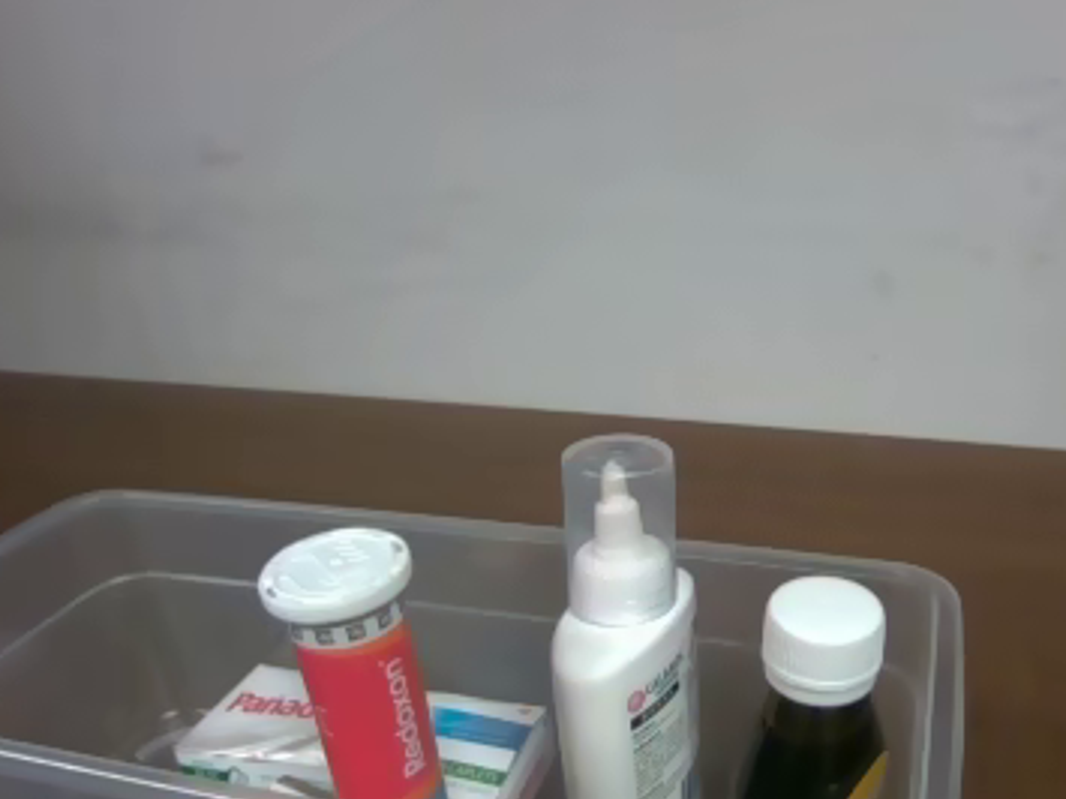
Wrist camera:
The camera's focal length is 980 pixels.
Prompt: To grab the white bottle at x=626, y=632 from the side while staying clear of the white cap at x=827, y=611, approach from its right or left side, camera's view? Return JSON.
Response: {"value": "left"}

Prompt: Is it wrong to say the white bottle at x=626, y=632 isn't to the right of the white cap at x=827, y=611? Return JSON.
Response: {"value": "no"}

